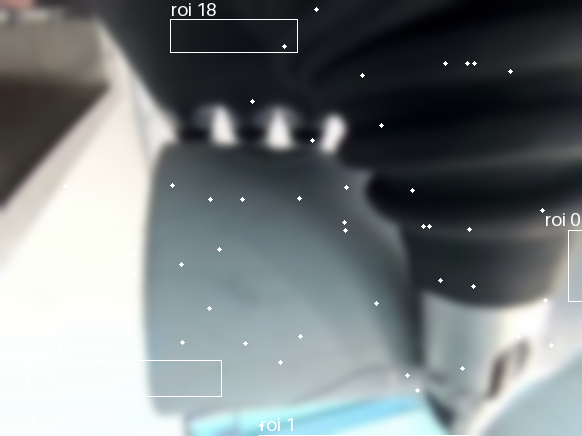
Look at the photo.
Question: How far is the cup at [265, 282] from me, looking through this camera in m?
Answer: 0.079 meters.

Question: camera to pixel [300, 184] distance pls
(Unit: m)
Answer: 0.092 meters.

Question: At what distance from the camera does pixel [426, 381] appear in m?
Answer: 0.084 meters.

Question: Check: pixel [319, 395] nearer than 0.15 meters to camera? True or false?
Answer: True.

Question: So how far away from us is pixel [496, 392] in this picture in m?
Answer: 0.074 meters.

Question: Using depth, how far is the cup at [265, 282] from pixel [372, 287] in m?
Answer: 0.032 meters.

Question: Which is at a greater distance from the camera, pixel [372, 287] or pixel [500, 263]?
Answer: Pixel [372, 287].

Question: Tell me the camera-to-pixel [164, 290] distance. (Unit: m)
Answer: 0.074 meters.

